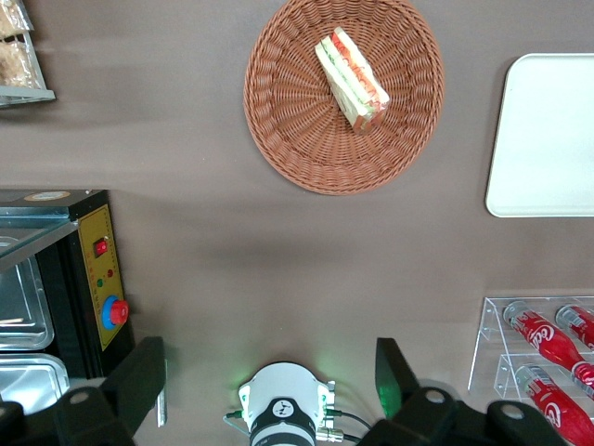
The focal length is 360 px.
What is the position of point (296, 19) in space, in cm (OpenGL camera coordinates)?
(-0.4, 29.7, -51.2)

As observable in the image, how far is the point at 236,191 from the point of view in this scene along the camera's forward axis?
2.060 feet

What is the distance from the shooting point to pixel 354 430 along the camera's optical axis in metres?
0.81

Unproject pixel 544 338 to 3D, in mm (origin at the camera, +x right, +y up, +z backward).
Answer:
(425, -192, -621)

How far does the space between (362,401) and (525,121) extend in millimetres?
635

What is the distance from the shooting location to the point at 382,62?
0.55 meters

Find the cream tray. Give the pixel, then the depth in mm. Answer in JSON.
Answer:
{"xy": [548, 139], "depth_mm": 607}

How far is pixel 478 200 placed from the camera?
2.105 ft

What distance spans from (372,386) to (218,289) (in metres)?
0.39

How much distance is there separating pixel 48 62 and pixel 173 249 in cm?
35.1

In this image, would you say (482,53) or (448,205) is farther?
(448,205)

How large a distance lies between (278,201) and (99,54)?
1.183ft

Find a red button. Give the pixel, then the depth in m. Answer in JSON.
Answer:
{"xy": [101, 247], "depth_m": 0.593}

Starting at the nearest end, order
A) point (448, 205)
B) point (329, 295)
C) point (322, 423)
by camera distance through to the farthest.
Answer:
point (448, 205)
point (329, 295)
point (322, 423)

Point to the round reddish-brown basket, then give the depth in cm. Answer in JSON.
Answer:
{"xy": [289, 122], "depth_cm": 58.0}

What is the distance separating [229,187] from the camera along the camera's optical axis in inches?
24.61

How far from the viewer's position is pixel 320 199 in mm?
635

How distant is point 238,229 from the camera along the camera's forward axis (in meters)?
0.65

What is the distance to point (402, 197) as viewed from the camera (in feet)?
2.09

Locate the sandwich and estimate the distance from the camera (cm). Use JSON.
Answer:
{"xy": [352, 76], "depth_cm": 48.1}

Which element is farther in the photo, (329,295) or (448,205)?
(329,295)
